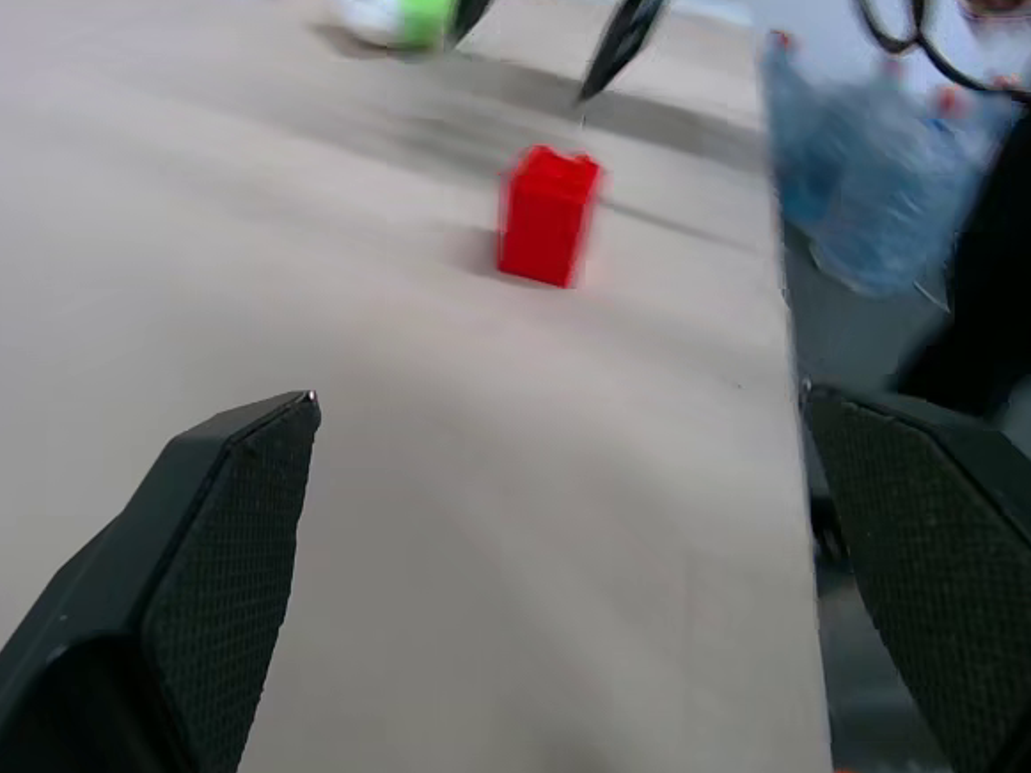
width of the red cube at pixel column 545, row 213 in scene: 3.0 centimeters
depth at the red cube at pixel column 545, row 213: 24.6 centimeters
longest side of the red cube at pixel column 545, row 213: 4.7 centimeters
